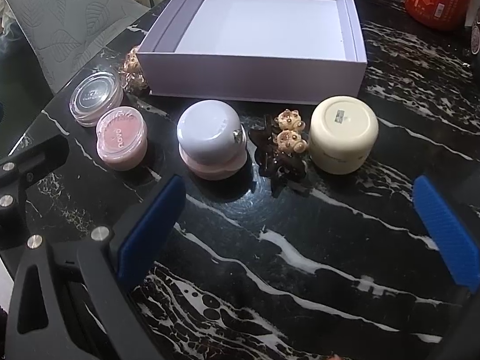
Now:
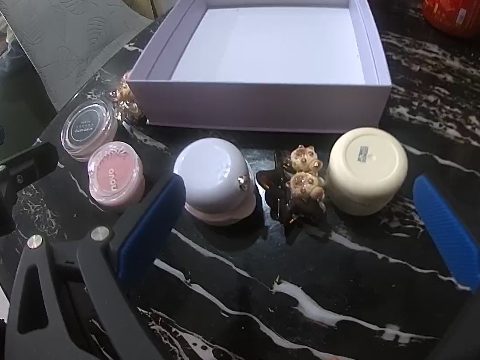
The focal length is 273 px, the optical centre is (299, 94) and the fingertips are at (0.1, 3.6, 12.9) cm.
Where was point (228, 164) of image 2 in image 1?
[225, 119]
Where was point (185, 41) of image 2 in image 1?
[186, 22]
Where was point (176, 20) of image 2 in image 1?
[178, 3]
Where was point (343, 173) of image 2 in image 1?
[322, 131]
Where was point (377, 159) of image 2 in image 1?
[351, 121]
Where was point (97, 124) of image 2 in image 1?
[105, 93]
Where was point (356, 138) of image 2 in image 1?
[334, 104]
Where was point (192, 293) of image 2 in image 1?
[186, 242]
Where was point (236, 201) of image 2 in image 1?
[230, 153]
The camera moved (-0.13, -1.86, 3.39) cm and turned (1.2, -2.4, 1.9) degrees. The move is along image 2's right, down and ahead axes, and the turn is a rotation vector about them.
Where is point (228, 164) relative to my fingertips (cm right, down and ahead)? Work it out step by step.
Match in image 1: (225, 119)
Lens distortion: small
Without the rotation = (225, 119) rotated by (-1.2, 2.4, -1.9) degrees = (238, 127)
Shift in y = 127 - 164 = -37 px
Pixels from centre = 127 - 94 = 33 px
Depth = (focal length * move down - pixels from centre * move ahead) / shift = (273 * (-1.86) - 33 * 3.39) / (-37) = (-507.78 - 111.87) / (-37) = -619.65 / (-37) = 16.7 cm
Right of the camera ≈ -4.6 cm
Down from the camera ≈ 4.5 cm
Offset = (right, down, depth) - fingertips = (-4.6, 4.5, 16.7) - (0.1, 3.6, 12.9) = (-4.7, 0.9, 3.8) cm
Would closing now pinch that exact spot? no
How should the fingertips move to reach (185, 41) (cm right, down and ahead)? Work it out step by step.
Match in image 1: (186, 22)
Lens distortion: too large to triangulate
Depth by eye ≈ 31.5 cm
Right of the camera ≈ -14.1 cm
Down from the camera ≈ -6.7 cm
Offset = (right, down, depth) - fingertips = (-14.1, -6.7, 31.5) - (0.1, 3.6, 12.9) = (-14.2, -10.3, 18.6) cm
Would closing now pinch that exact spot? no
